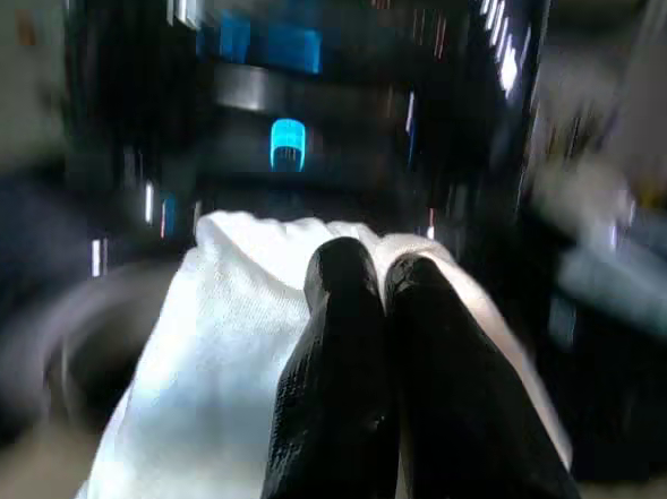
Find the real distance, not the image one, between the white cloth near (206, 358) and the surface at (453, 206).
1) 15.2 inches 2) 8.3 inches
1
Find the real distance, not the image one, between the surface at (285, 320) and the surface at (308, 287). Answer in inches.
0.9 inches.
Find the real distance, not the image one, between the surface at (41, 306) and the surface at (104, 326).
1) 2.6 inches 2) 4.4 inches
1
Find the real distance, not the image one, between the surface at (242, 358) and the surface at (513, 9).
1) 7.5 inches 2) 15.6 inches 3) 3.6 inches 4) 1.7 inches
2
